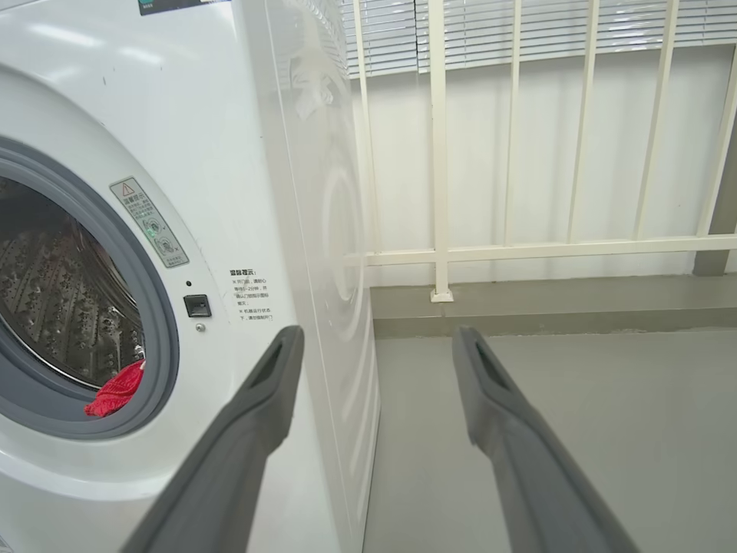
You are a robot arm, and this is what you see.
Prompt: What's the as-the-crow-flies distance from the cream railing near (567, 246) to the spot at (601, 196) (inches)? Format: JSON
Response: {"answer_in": 7.5}

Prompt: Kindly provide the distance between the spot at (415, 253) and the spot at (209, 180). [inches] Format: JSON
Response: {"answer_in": 35.6}

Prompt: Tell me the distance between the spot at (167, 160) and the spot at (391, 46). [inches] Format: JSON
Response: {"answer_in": 36.9}

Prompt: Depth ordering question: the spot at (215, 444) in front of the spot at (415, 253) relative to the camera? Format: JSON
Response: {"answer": true}

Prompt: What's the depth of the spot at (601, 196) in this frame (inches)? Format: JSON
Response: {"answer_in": 44.3}

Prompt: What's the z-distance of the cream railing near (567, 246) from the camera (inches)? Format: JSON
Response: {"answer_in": 43.9}

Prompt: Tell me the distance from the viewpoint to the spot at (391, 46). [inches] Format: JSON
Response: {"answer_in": 39.9}

